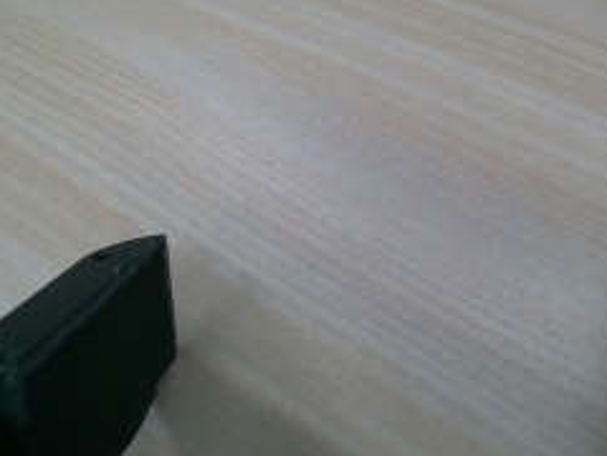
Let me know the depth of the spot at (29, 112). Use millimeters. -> Roughly 135 millimeters from the viewpoint.
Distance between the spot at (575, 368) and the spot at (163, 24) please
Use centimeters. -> Around 12.4 centimeters.
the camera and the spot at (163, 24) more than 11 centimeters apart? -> yes
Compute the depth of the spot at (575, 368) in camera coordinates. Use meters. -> It's roughly 0.095 meters from the lens.
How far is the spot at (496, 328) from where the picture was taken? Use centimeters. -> Roughly 10.0 centimeters.
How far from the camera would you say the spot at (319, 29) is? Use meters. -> It's 0.137 meters away.
